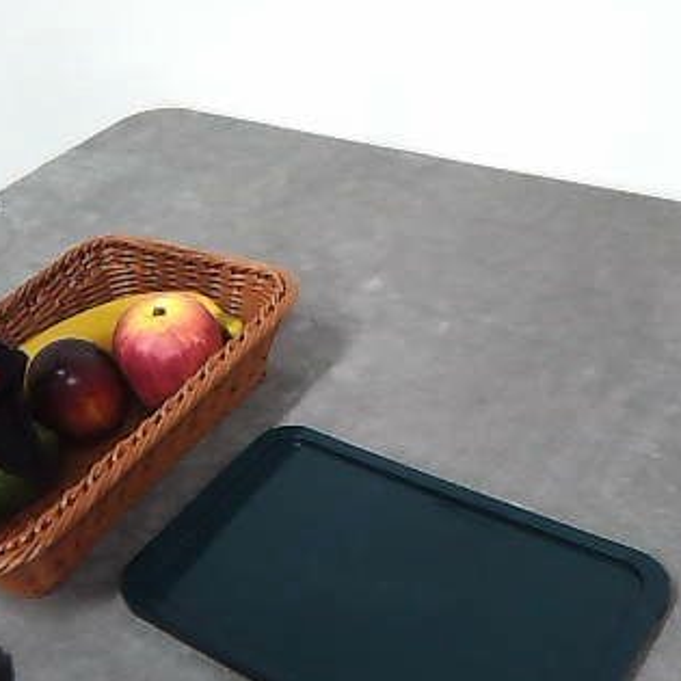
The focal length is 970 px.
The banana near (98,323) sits 0.65 metres from the camera.
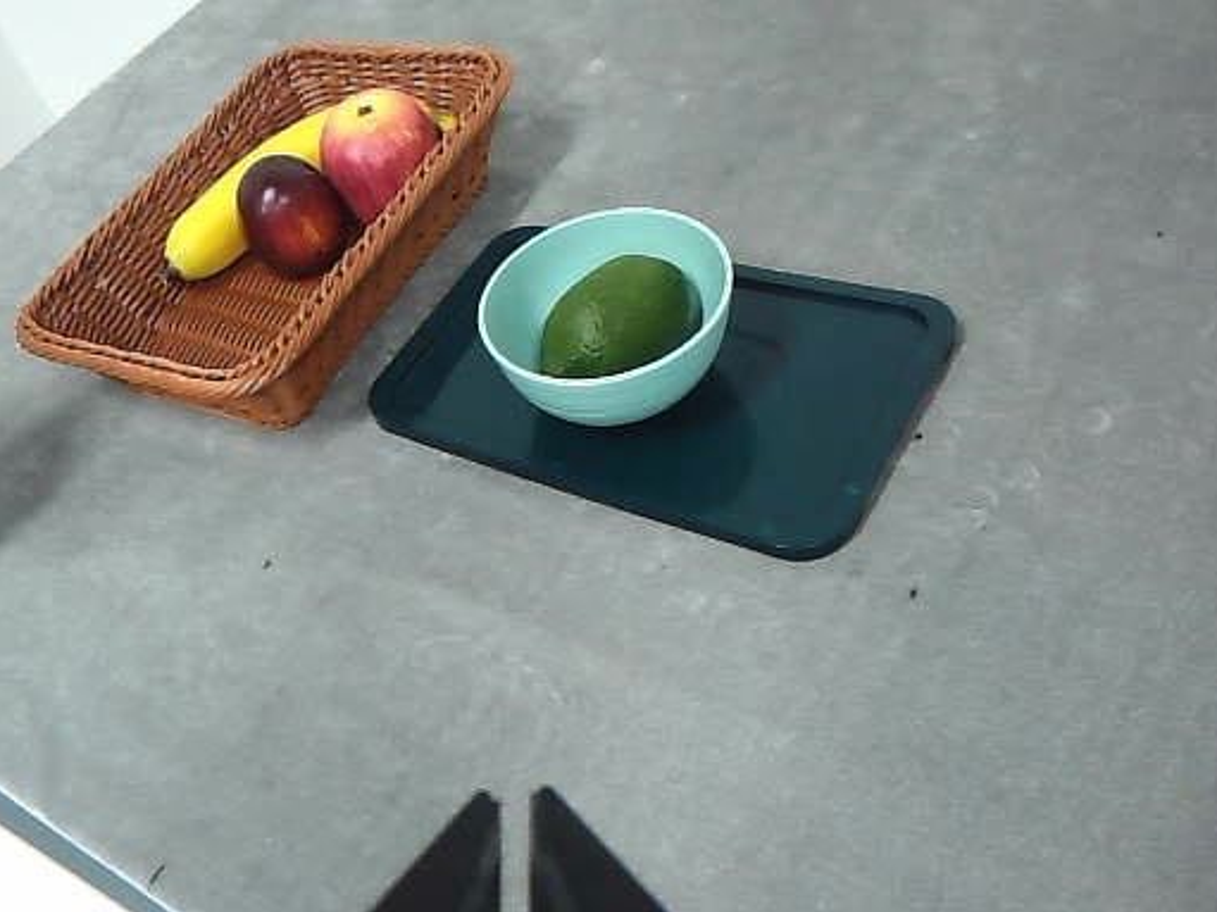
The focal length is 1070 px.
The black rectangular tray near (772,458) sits 0.49 metres from the camera.
